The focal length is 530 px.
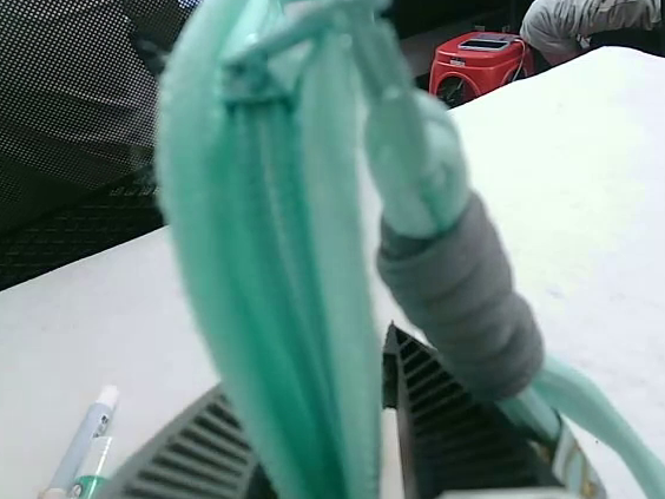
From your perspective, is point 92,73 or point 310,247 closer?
point 310,247

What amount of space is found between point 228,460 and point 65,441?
236 millimetres

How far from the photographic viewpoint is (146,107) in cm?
70.3

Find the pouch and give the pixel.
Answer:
(262, 241)

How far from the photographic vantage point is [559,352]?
281 millimetres

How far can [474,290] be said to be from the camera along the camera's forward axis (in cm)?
8.4

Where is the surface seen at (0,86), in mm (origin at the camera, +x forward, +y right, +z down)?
(602, -371, -182)

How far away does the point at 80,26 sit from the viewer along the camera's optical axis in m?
0.600

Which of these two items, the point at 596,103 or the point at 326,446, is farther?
the point at 596,103

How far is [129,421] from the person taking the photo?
285mm

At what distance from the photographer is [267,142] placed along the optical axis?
75 mm

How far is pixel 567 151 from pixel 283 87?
1.423ft

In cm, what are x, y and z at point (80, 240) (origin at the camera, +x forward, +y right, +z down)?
(68.5, -31.9, -1.2)

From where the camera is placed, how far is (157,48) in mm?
648

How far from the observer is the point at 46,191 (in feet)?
2.262

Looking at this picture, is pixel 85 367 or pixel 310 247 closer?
pixel 310 247

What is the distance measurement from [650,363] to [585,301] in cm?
4.9
